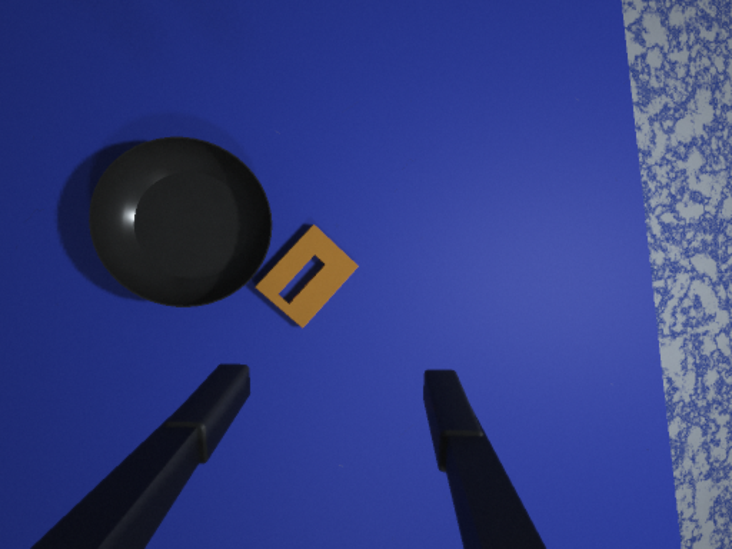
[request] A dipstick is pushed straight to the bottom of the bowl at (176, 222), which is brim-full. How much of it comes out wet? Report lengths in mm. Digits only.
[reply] 23
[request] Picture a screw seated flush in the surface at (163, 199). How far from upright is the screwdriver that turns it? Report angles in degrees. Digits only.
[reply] 0
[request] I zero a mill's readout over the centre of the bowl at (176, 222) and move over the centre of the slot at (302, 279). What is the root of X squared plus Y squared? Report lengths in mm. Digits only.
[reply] 86
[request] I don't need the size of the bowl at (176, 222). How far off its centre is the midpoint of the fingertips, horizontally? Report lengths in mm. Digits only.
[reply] 90
